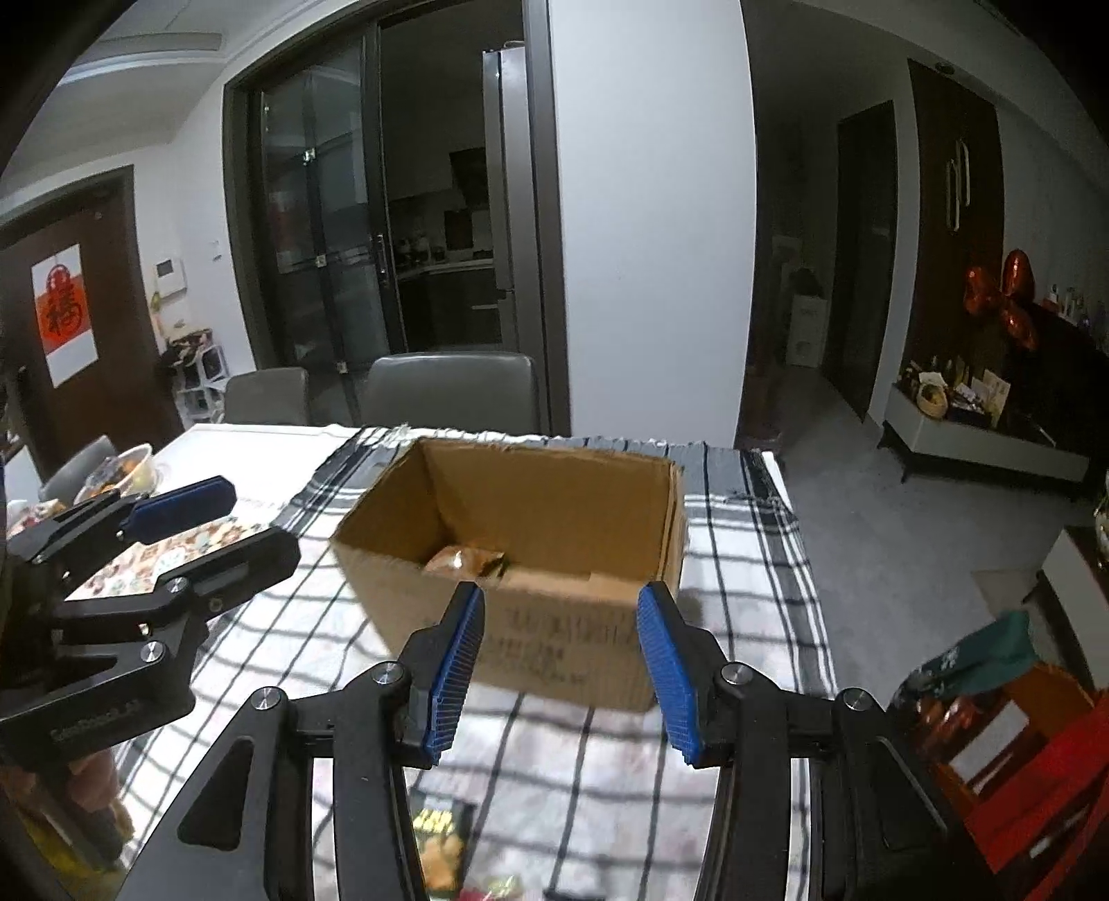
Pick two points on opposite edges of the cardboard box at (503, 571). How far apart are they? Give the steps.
Physical size ≈ 19.7 cm
Edge pixels: (486, 682), (523, 446)
Size in the image = √((523 - 486)² + (682 - 446)²) = 239 px
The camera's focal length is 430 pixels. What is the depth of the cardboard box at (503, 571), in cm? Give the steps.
Distance = focal length × physical size / size in the image = 430 × 19.7 / 239 = 35.4 cm
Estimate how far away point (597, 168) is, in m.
1.020
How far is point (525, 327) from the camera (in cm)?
156.2
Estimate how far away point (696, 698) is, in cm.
7.2
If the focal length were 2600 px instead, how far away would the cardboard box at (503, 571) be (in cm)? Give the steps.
Distance = focal length × physical size / size in the image = 2600 × 19.7 / 239 = 214.3 cm
